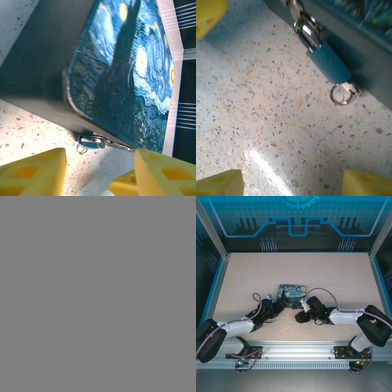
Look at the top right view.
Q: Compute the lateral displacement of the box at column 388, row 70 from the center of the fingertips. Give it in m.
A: 0.030 metres right
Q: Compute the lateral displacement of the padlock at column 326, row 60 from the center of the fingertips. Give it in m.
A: 0.018 metres right
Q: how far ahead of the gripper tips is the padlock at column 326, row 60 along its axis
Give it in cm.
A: 3.6 centimetres
